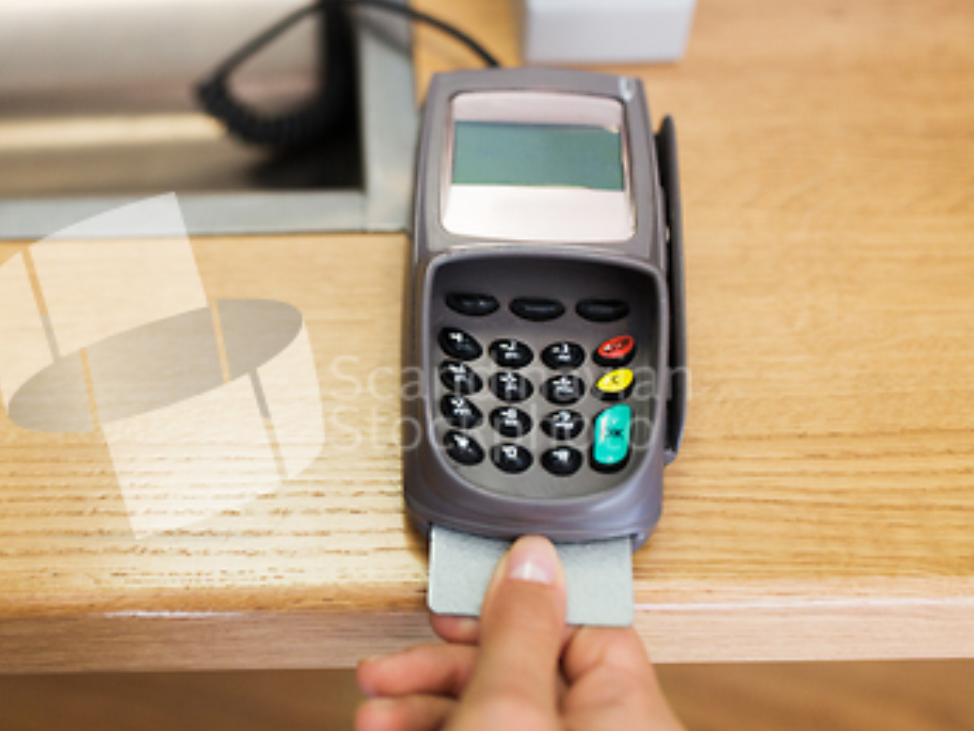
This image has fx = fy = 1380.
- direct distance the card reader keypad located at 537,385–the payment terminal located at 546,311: 2.7 centimeters
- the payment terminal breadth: 9.6 centimeters
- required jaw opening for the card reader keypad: 6.8 centimeters
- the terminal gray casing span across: 9.5 centimeters
